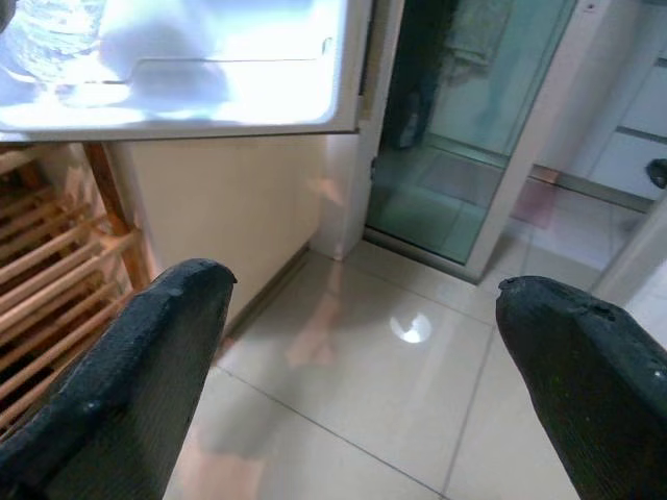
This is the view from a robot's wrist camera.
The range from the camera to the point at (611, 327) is 7 cm.
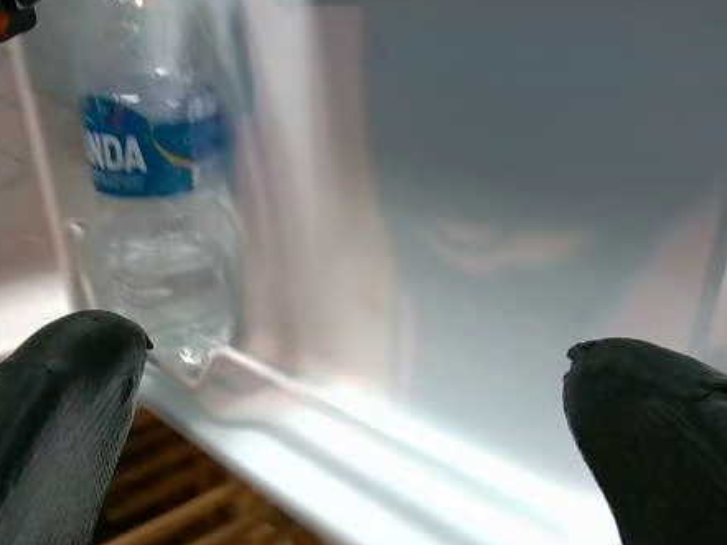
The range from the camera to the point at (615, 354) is 9 cm.
